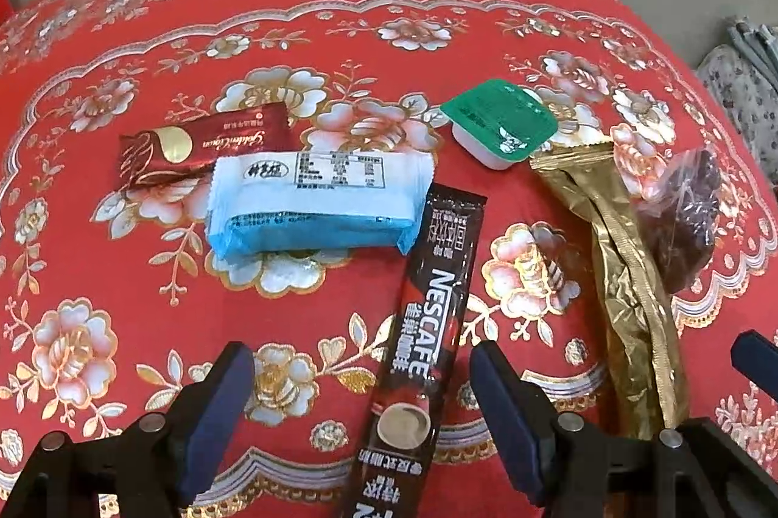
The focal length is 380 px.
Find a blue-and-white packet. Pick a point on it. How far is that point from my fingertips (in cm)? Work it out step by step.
Where the fingertips would meet: at (360, 346), depth ~ 13.1 cm
Blue-and-white packet: at (313, 202), depth ~ 12.6 cm
Ahead = object depth - fingertip depth = 12.6 - 13.1 = -0.5 cm
Right of the fingertips ~ -1.6 cm
Down from the fingertips ~ -5.0 cm
Total distance = sqrt(ahead**2 + right**2 + down**2) = sqrt((-0.5)**2 + (-1.6)**2 + (-5.0)**2) = 5.3 cm
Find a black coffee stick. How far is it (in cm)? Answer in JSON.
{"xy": [410, 385], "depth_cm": 11.3}
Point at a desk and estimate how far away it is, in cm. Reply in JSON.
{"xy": [74, 189], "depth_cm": 14.9}
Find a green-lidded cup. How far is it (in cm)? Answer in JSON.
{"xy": [501, 123], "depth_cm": 15.4}
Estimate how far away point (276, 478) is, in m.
0.105
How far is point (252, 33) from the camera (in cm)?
20.6
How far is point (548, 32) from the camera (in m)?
0.233
